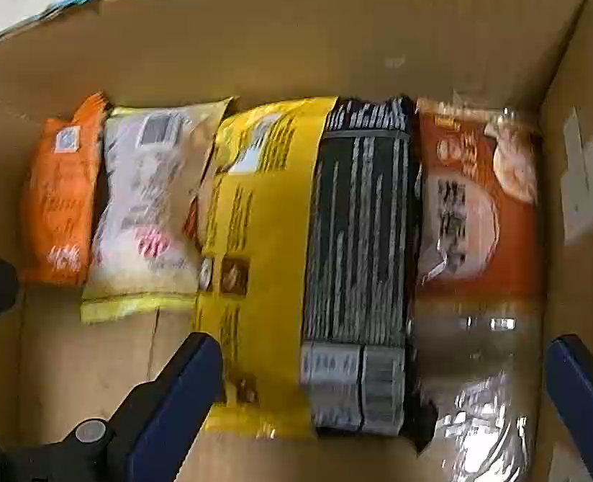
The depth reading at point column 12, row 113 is 26.0 centimetres.
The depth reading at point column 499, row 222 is 17.8 centimetres.
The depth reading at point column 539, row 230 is 17.9 centimetres.
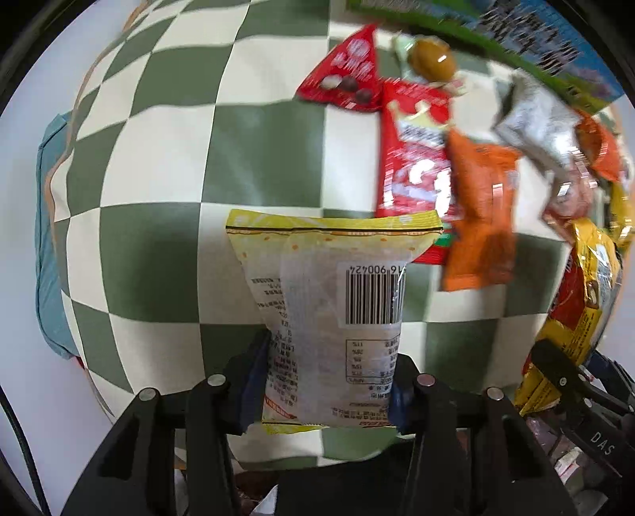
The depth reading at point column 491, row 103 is 12.9 centimetres.
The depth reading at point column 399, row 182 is 13.0 centimetres.
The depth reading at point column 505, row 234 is 12.9 centimetres.
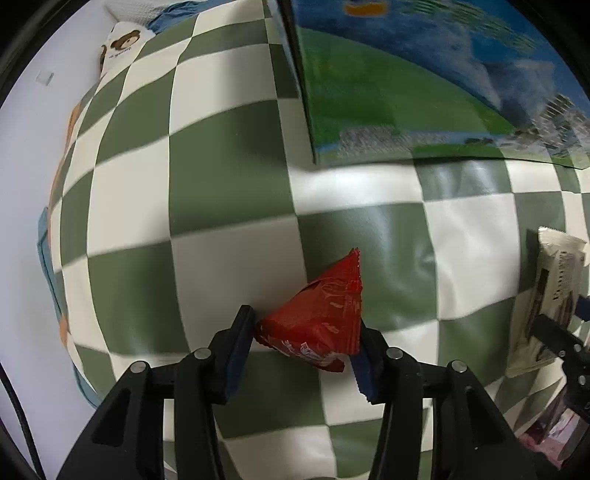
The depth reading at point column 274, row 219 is 11.4 centimetres.
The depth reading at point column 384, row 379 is 6.8 centimetres.
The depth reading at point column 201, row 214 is 11.5 centimetres.
